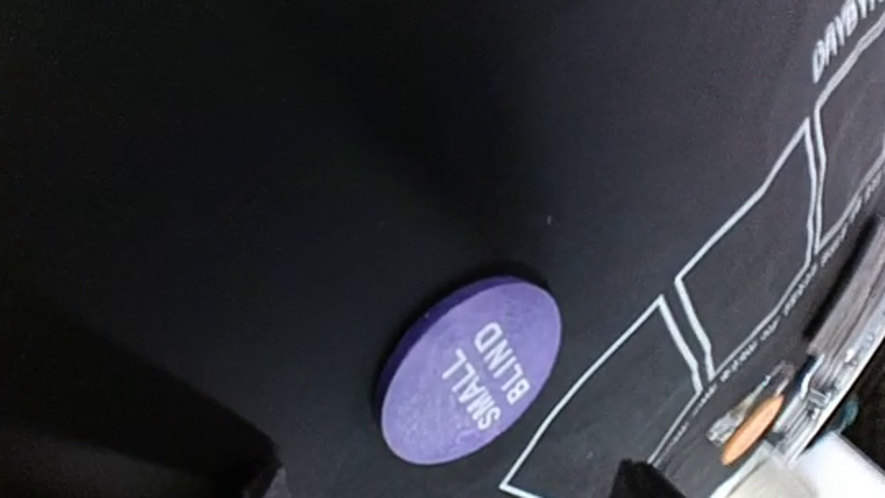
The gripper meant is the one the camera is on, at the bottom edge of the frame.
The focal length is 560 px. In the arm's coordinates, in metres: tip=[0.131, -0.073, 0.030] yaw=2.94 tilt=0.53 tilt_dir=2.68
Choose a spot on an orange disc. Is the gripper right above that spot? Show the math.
Orange disc: pixel (754, 428)
Spot straight below the gripper: (413, 435)
Gap right in the picture ≈ 0.198 m
Gap up in the picture ≈ -0.153 m
Picture right, in the arm's axes = (cos(yaw), sin(yaw)) = (cos(2.94), sin(2.94)) = (-0.980, 0.200)
Picture up, in the arm's axes = (-sin(yaw), cos(yaw)) = (-0.200, -0.980)
Move = gap right * picture right + gap up * picture up = 0.198 * (-0.980, 0.200) + (-0.153) * (-0.200, -0.980) = (-0.163, 0.190) m
Target = tip + move = (0.131, -0.073) + (-0.163, 0.190) = (-0.032, 0.117) m
Distance to move = sqrt((-0.163)^2 + 0.190^2) = 0.250 m
Lined up (within 0.02 m)? 0.250 >= 0.02, so no
